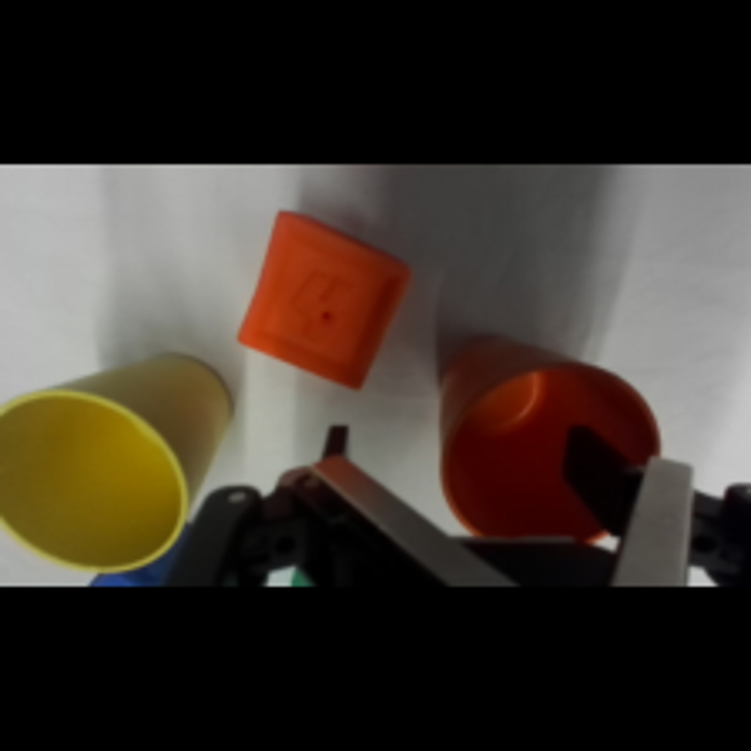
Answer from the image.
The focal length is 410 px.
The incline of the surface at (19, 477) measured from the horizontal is 85°.
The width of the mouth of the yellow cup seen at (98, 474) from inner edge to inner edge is 7.4 cm.
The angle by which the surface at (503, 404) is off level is 1°.
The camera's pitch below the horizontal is 72°.
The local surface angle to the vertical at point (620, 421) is 2°.
